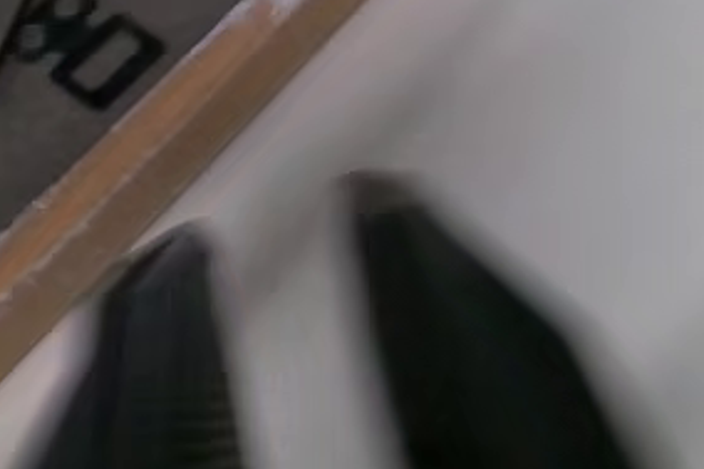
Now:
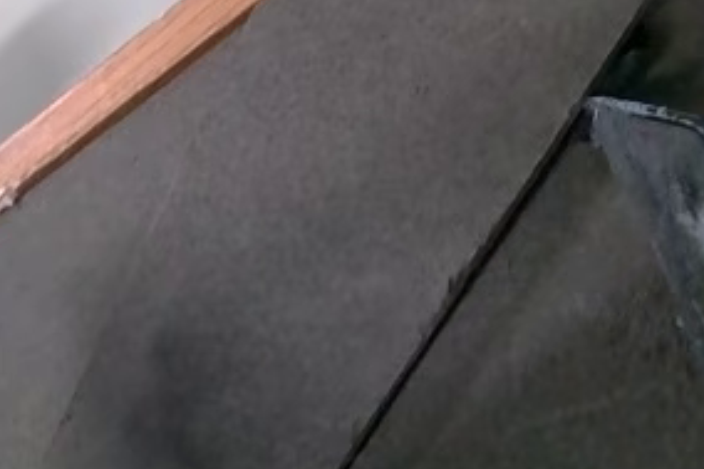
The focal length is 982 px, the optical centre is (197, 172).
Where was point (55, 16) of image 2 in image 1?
out of view
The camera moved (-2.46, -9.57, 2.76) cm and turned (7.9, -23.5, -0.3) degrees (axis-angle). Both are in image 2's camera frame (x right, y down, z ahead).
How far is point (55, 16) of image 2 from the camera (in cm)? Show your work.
Match in image 1: out of view, so can't triangulate
Depth by eye ≈ 30.9 cm
